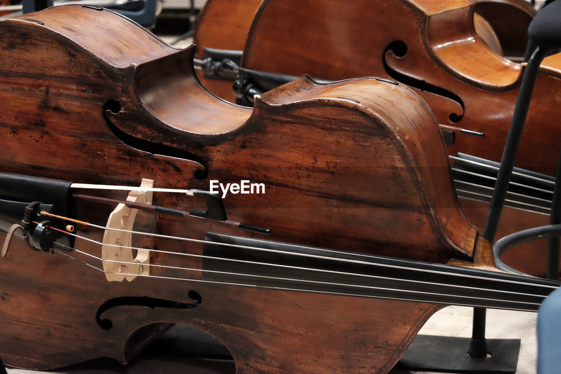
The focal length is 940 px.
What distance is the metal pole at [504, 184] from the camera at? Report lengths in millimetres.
1710 mm
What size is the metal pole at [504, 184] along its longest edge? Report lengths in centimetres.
56.1 cm
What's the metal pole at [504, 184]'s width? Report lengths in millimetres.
20 mm
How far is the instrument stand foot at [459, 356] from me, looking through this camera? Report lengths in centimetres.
190.8 cm
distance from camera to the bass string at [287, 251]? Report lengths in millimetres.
1605 mm
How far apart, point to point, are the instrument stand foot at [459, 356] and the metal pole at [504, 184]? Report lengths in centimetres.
40.2 cm
